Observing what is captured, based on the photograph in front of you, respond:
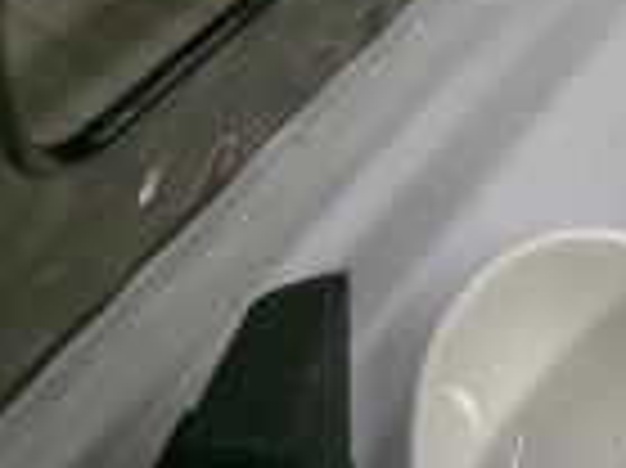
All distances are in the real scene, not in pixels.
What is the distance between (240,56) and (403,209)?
35 millimetres

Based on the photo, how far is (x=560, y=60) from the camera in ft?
0.543

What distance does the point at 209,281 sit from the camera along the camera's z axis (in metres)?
0.135

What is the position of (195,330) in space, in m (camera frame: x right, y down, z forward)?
(-0.015, 0.013, 0.131)

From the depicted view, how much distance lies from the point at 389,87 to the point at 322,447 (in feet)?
0.290

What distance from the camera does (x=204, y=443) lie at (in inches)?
2.76

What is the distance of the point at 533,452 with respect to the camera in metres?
0.122

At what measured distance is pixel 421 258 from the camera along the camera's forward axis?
0.140 metres

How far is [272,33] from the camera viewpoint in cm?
12.9

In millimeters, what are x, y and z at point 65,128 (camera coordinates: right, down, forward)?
(-35, -15, 147)

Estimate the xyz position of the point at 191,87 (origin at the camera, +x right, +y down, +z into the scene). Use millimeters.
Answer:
(-14, -17, 118)

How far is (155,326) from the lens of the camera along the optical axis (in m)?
0.131

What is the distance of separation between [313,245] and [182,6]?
0.160ft

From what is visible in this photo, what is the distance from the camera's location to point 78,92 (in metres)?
0.151

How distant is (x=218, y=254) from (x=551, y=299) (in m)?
0.047

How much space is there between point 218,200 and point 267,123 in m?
0.013

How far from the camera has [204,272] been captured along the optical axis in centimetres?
13.6
